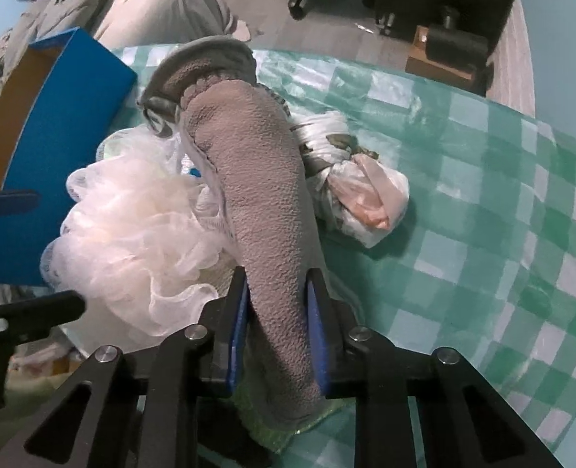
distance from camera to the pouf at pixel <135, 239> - 5 inches
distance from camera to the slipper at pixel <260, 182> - 5 inches
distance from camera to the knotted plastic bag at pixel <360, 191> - 7 inches
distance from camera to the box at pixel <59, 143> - 10 inches
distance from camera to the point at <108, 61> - 10 inches
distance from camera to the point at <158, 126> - 6 inches
